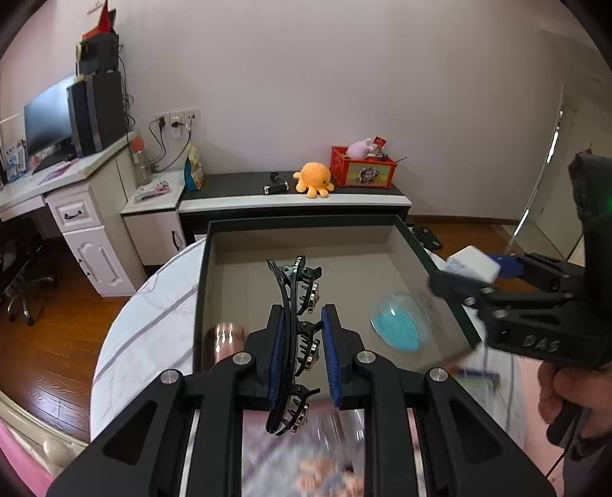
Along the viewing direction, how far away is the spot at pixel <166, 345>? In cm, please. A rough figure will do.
22 cm

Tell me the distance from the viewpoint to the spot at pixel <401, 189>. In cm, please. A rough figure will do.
160 cm

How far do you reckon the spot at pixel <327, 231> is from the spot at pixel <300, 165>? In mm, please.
1096 mm

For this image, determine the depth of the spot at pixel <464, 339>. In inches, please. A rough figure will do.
8 in

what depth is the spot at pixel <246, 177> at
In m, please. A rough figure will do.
1.23 m

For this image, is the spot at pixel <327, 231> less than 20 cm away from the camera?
nope

